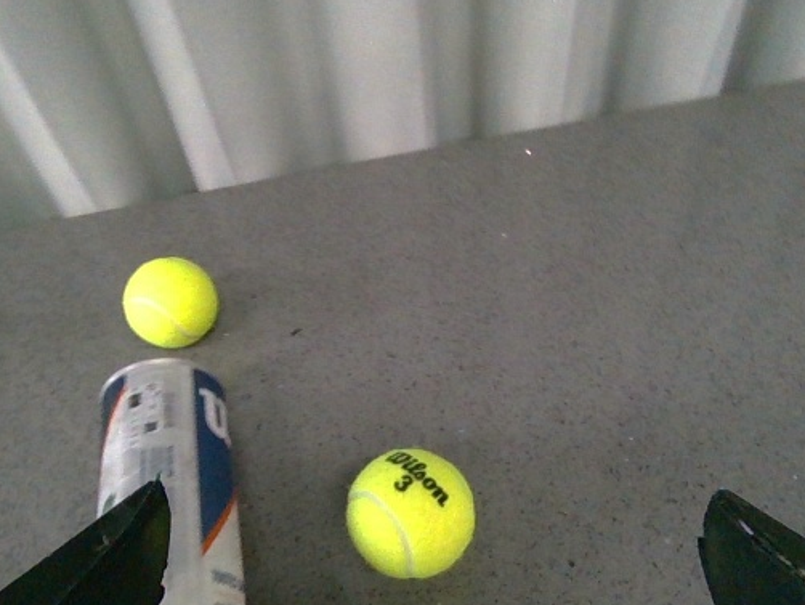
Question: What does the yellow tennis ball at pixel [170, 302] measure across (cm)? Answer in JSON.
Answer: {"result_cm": 6.4}

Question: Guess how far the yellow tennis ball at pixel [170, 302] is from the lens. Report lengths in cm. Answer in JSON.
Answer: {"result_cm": 44.6}

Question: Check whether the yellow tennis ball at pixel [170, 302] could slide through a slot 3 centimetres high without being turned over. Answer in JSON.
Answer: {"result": false}

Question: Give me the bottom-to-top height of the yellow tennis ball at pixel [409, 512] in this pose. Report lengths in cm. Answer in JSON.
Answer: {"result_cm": 5.8}

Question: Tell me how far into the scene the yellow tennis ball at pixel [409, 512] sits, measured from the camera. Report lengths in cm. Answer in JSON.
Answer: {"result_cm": 30.6}

